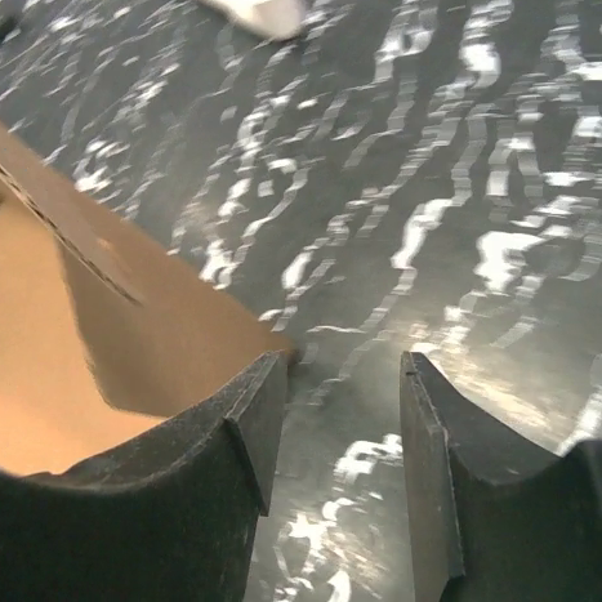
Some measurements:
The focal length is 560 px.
The along-axis distance from the fingertips to the paper box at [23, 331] works out to 6 in.
I need to move sideways to line up with the paper box, and the move is 9 in left.
